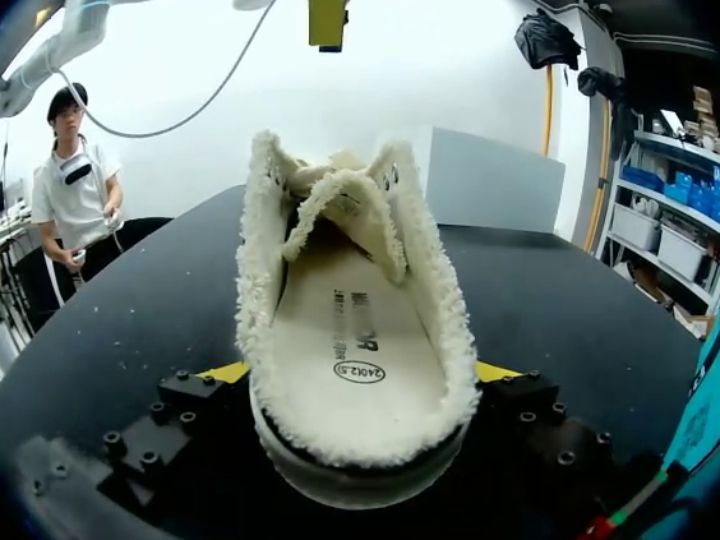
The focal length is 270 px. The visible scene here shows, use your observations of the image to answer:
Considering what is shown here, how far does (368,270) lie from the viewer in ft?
0.505

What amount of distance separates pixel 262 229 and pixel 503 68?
192.6 cm

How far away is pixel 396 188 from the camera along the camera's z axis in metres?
0.121

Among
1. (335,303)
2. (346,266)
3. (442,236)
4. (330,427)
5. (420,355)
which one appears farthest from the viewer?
(442,236)

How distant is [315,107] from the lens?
4.233 feet

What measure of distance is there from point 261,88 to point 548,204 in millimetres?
1495

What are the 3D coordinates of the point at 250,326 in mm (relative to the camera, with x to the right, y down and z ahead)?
(-33, 17, 75)

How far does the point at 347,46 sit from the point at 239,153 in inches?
34.95

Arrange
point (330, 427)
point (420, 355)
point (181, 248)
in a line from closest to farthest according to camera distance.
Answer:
point (330, 427)
point (420, 355)
point (181, 248)

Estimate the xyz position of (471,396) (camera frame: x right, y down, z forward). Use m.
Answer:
(0.032, 0.036, 0.066)

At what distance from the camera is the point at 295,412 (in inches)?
2.54

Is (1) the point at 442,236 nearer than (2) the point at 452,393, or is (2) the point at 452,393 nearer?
(2) the point at 452,393

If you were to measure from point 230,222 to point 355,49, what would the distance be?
1.463 meters

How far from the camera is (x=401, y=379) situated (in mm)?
85

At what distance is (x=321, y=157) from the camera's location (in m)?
1.422

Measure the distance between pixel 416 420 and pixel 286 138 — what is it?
1.555 m

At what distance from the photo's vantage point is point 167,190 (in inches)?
50.53

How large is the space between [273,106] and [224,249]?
4.529 ft

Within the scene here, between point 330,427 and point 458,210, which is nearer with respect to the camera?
point 330,427

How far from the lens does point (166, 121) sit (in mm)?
1083

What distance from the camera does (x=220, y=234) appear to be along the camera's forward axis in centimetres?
28.9

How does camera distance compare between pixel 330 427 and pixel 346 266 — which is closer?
pixel 330 427

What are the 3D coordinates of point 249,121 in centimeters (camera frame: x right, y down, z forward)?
(-62.1, -82.9, 125.2)
